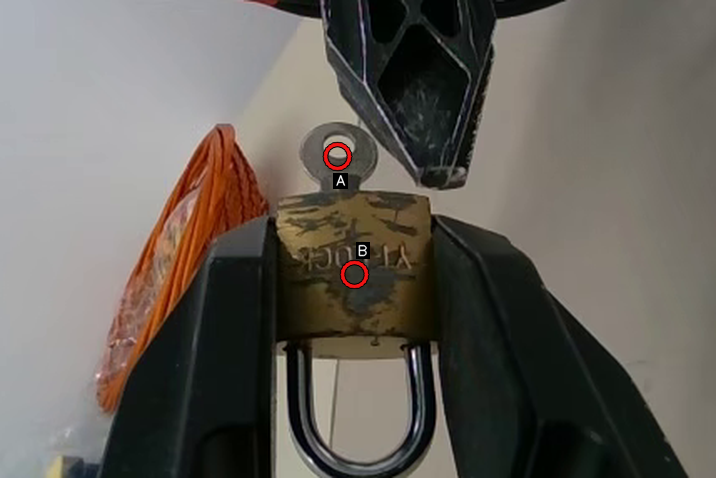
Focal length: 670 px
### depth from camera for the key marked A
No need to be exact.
11 cm

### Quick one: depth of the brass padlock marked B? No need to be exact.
9 cm

